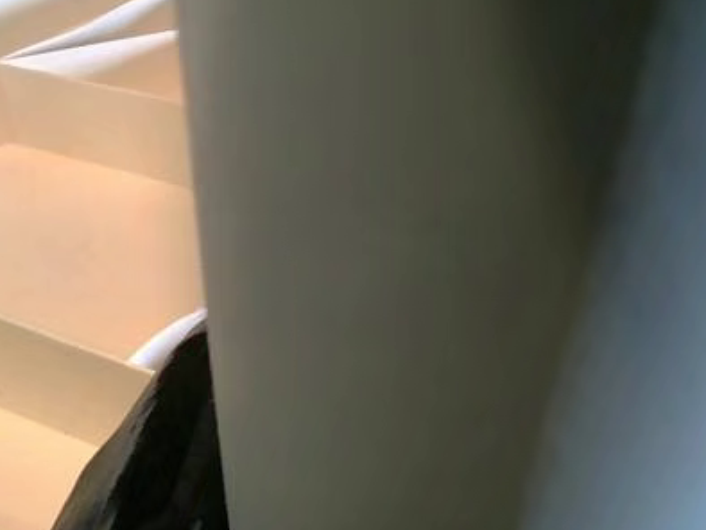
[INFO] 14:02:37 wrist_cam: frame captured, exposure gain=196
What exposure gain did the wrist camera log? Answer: 196
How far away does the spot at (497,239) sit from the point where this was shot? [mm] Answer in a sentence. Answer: The spot at (497,239) appears at a camera distance of 47 mm.
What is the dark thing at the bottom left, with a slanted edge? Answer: A black object, not clearly identifiable
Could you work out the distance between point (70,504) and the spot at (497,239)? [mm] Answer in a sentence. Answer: Measured in 3D, the distance from point (70,504) to the spot at (497,239) is 44 mm.
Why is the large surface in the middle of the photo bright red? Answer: It isn't bright red; it's a dull greyish-brown.
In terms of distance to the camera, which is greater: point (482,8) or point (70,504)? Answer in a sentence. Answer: Of the two, point (482,8) and point (70,504), the farther is point (70,504).
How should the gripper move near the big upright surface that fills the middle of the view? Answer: Move slowly and back away a little first, so it doesn't bump into the surface.
